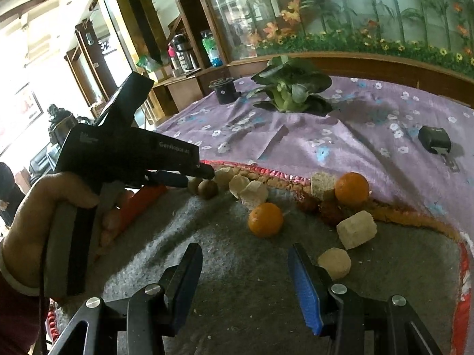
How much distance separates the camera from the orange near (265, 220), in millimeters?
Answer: It's 187 mm away.
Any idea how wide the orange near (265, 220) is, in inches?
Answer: Around 1.3 in, I'd say.
